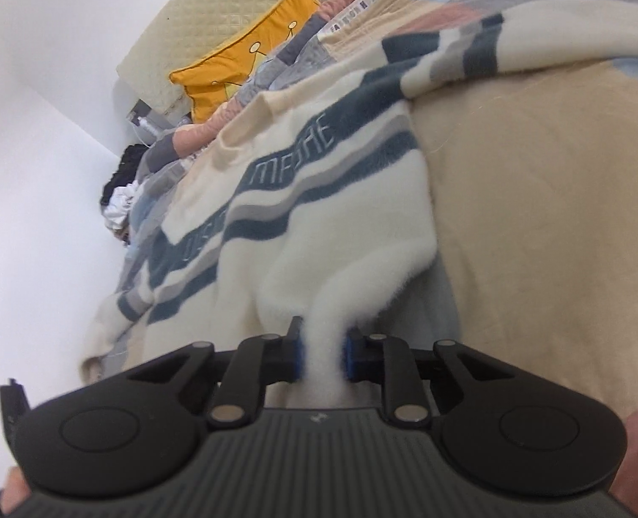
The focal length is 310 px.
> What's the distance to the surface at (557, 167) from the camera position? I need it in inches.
6.4 in
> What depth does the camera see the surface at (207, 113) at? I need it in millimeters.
971 mm
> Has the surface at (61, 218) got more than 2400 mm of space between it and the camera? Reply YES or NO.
NO
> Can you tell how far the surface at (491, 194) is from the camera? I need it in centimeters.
19.1 cm
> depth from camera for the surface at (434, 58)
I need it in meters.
0.258 m
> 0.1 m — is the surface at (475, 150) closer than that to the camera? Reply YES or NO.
NO
